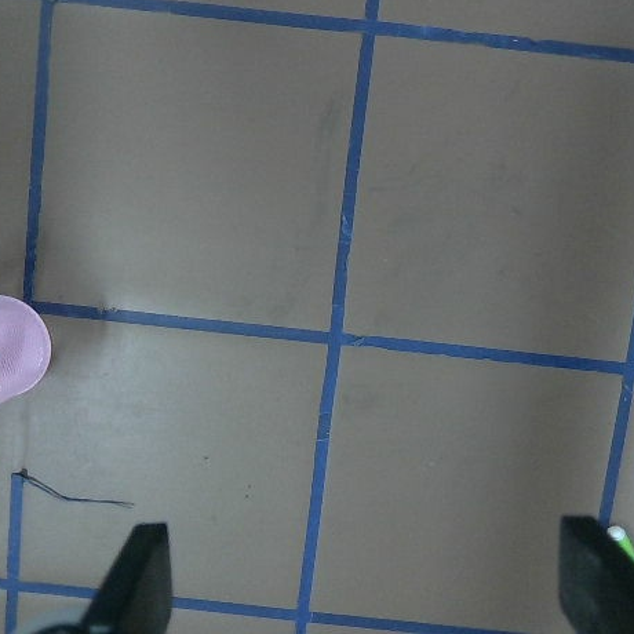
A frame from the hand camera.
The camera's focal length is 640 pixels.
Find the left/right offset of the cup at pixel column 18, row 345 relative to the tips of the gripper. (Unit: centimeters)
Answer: Should be 22.4 centimeters to the left.
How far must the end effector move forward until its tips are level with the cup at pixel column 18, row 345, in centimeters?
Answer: About 30.0 centimeters along the axis.
